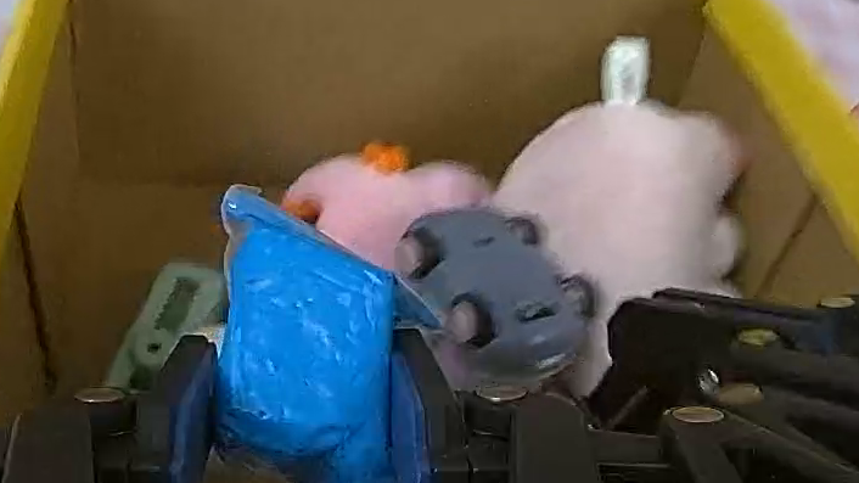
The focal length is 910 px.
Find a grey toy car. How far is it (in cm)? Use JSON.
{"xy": [477, 264], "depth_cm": 25.2}
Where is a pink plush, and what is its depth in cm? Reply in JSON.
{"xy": [625, 187], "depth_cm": 25.9}
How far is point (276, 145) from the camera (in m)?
0.337
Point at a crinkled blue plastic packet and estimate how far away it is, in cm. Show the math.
Position in the image: (308, 325)
Edge pixels: (288, 477), (327, 240)
Span in pixels = √((327 - 288)² + (477 - 240)²) = 240 px
Actual span ≈ 3.9 cm
Distance = focal length · actual span / span in pixels = 910 · 3.9 / 240 = 14.8 cm
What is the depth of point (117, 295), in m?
0.306
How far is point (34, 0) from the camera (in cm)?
23.8
